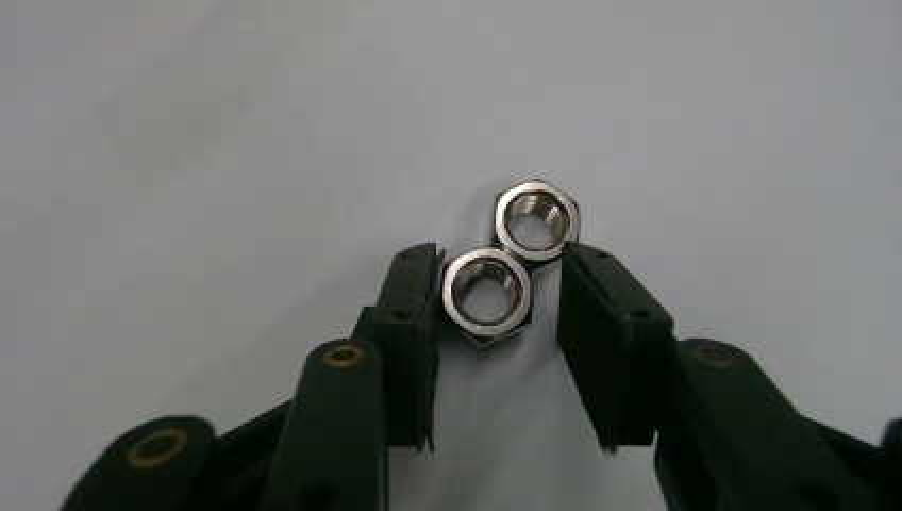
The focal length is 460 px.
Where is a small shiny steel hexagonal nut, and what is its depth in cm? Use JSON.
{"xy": [486, 262], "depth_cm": 11.0}
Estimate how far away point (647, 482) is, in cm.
10.4
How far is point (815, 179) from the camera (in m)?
0.13
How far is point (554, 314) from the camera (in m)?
0.12
